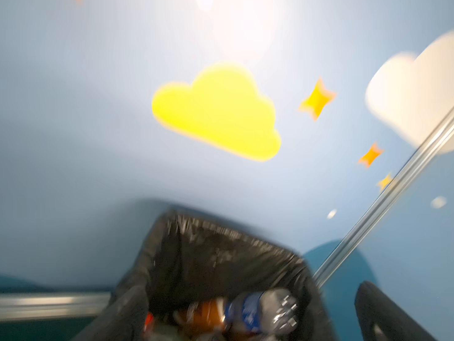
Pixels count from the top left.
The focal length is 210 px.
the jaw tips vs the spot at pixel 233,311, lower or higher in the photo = higher
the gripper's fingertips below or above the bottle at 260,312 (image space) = above
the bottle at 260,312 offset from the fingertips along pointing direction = 16.5 cm
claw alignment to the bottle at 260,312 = right: 2.2 cm; down: 28.7 cm
